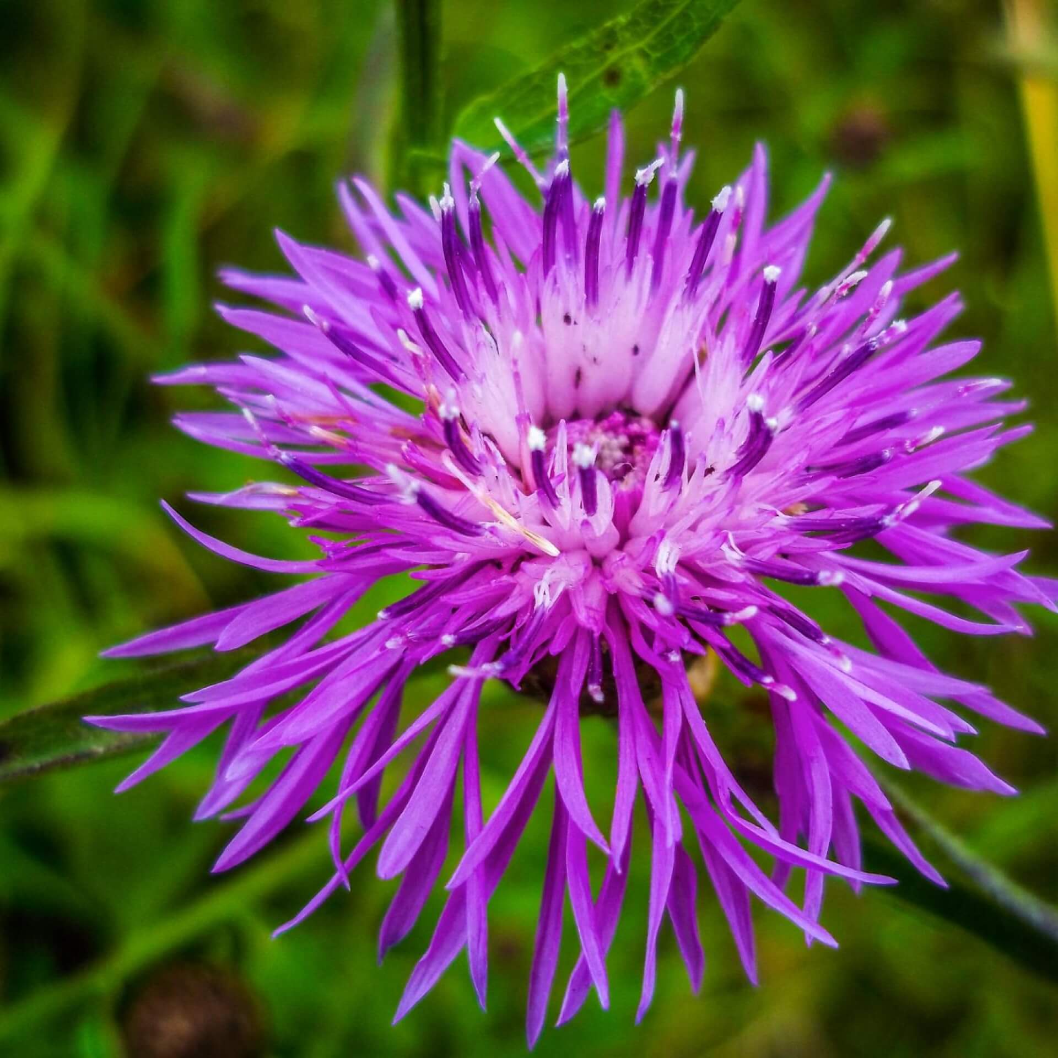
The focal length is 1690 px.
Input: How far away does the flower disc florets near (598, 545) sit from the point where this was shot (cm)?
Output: 7.8 cm.
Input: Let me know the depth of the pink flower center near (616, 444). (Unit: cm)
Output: 8.5 cm.
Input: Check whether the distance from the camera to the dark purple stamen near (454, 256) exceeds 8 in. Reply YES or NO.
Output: NO.
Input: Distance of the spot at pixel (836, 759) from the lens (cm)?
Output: 7.7 cm.
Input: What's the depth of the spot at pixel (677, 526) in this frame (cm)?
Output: 7.8 cm.
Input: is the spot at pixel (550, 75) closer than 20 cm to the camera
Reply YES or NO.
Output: YES.
